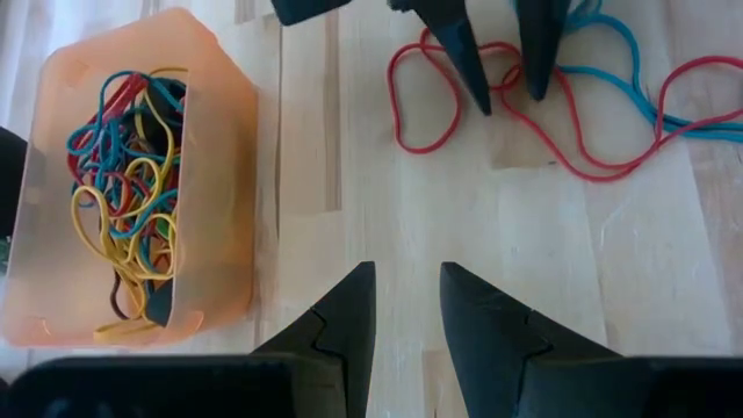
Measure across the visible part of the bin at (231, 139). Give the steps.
Real size ~ 14.0 cm
Opposite edges: (23, 175), (254, 181)
Size in pixels = sqrt((254 - 23)**2 + (181 - 175)**2) = 231 px
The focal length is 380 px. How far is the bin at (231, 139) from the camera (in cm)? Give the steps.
Depth = focal length * real size / size in pixels = 380 * 14.0 / 231 = 23.0 cm
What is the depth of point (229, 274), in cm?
21.5
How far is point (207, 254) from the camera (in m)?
0.198
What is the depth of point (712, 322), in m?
0.159
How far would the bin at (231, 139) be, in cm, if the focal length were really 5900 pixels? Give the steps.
Depth = focal length * real size / size in pixels = 5900 * 14.0 / 231 = 357.6 cm
